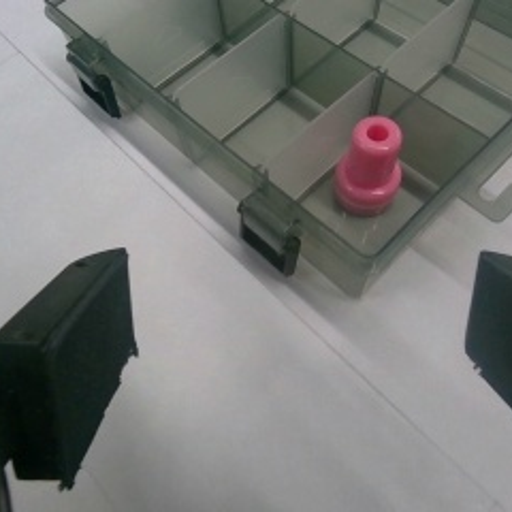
How big is the plug along its longest side (cm)? Use a full sentence. The span of the plug along its longest direction is 3.9 centimeters.
How wide must the gripper open to fit around the plug (cm)? Use a full sentence. Measured across, the plug comes to 2.5 centimeters.
how far away is the box near (233, 88) from the plug near (365, 169)
Measure in cm. Use a full sentence. The distance separating the plug and the box is roughly 6.9 centimeters.
Between the plug and the box, which is at greater depth? Use a full sentence. Between the plug and the box, the more distant from the lens is the box.
